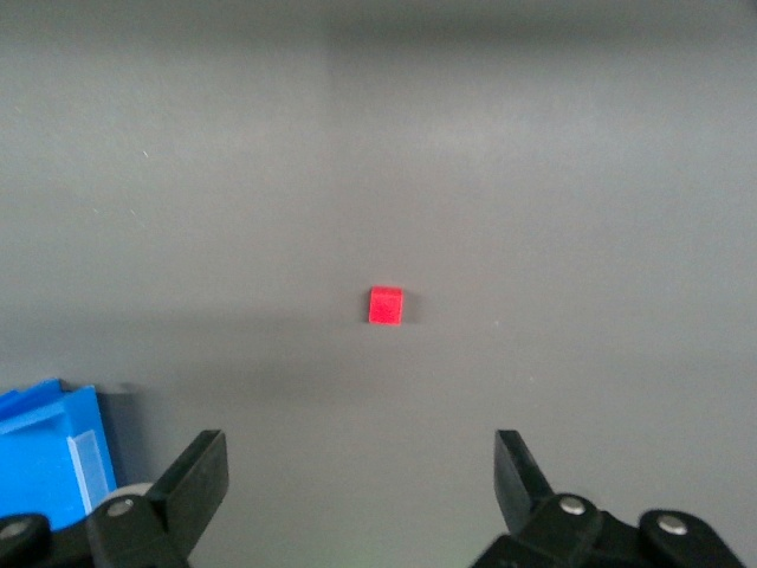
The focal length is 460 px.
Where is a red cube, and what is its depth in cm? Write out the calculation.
Pixel: (385, 312)
Endpoints: (384, 324), (387, 288)
Size in pixels = √((387 − 384)² + (324 − 288)²) = 36 px
True size ≈ 4.2 cm
Depth = focal length × true size / size in pixels = 460 × 4.2 / 36 = 53.7 cm
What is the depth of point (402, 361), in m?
0.568
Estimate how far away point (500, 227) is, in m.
0.532
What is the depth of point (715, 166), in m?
0.513
